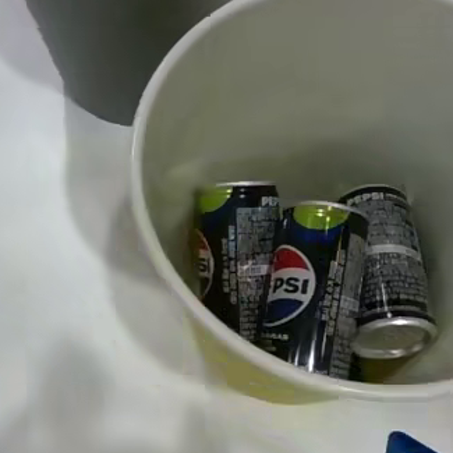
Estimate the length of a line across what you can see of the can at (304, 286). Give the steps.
Physical span ≈ 5.0 cm
Edge pixels: (269, 281), (359, 294)
Span in pixels = sqrt((359 - 269)^2 + (294 - 281)^2) = 91 px
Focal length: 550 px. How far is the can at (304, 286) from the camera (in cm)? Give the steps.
Distance from the camera = focal length * physical span / span in pixels = 550 * 5.0 / 91 = 30.2 cm
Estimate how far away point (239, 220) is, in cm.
33.3
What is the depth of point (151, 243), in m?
0.224
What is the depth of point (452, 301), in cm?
32.5
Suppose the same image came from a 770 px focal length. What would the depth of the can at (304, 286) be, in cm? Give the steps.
Distance from the camera = focal length * physical span / span in pixels = 770 * 5.0 / 91 = 42.3 cm
